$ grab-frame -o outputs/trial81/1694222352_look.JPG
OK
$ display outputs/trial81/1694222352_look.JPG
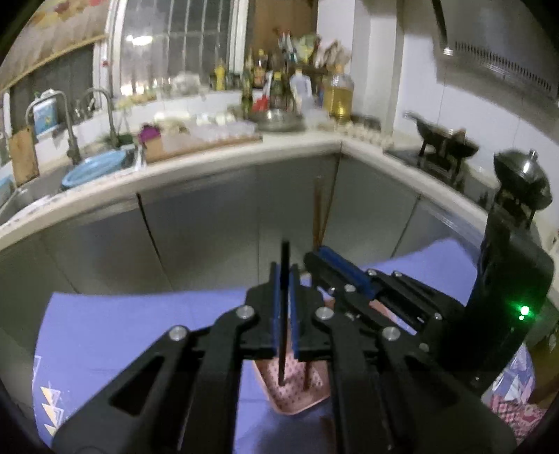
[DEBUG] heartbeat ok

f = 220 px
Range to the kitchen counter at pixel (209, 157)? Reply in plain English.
I'd estimate 21.7 inches.

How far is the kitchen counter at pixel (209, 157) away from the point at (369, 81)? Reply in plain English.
Somewhere around 39.7 inches.

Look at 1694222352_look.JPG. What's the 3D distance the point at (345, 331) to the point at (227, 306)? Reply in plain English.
11.3 inches or so.

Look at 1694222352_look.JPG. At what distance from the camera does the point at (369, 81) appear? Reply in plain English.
Looks like 37.8 inches.

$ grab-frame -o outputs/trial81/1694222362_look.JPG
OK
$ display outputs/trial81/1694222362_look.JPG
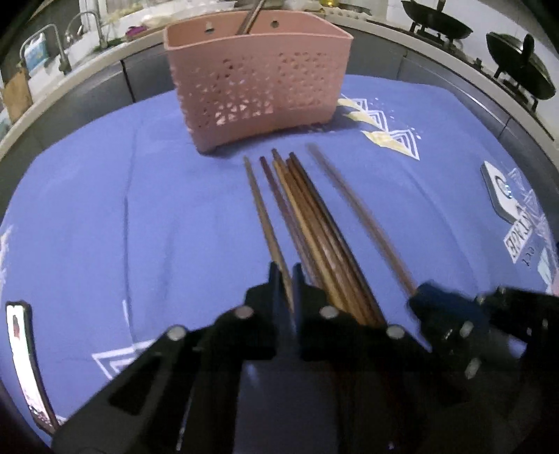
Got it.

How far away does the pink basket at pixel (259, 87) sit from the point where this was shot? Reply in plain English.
It's roughly 6.0 inches from the lens.

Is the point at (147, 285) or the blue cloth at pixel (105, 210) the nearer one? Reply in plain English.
Looks like the point at (147, 285).

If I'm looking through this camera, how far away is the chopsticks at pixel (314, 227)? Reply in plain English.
Close to 5.7 inches.

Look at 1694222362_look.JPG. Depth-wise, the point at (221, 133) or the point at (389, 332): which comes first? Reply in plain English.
I'd say the point at (389, 332).

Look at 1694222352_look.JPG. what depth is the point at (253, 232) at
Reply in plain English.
The depth is 30.9 inches.

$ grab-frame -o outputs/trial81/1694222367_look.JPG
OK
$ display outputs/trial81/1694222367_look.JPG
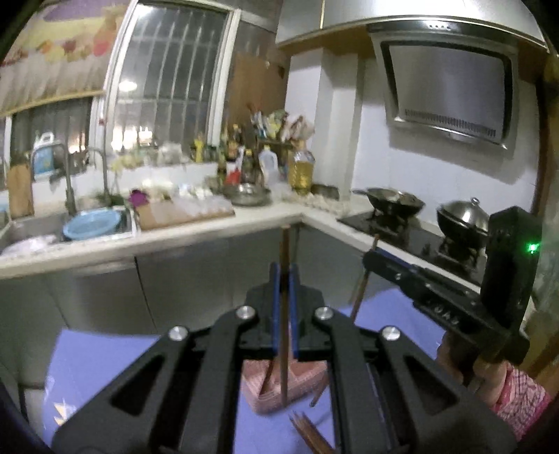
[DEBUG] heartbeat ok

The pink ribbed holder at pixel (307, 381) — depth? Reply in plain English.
About 11.2 inches.

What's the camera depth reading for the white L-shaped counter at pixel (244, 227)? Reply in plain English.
Its depth is about 32.5 inches.

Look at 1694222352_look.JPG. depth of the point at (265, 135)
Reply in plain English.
Close to 29.5 inches.

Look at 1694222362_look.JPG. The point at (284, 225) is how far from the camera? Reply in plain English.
The point at (284, 225) sits about 5.8 inches away.

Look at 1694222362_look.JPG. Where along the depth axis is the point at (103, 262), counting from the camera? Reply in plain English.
4.8 inches, roughly.

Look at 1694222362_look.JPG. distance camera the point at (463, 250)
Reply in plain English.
I'd say 5.6 inches.

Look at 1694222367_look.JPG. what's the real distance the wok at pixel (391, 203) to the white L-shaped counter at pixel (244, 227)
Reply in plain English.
Around 24.0 inches, point to point.

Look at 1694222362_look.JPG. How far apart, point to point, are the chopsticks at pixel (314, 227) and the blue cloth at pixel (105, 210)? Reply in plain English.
About 7.1 inches.

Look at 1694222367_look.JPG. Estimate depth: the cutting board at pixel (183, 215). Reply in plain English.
Somewhere near 29.3 inches.

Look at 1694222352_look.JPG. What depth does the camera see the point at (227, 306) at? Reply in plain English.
It's roughly 12.6 inches from the lens.

